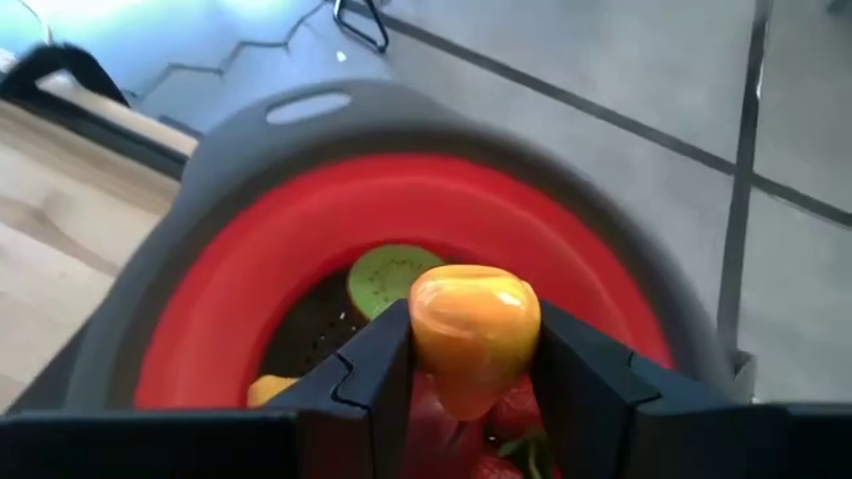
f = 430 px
(1) Before I do anything, I need to know how wide the small orange fruit @ (474, 327) is.
(a) 2 inches
(b) 1 inch
Solution: b
(2) Camera-to-small orange fruit @ (474, 327) range?
(a) 6 inches
(b) 3 inches
Solution: b
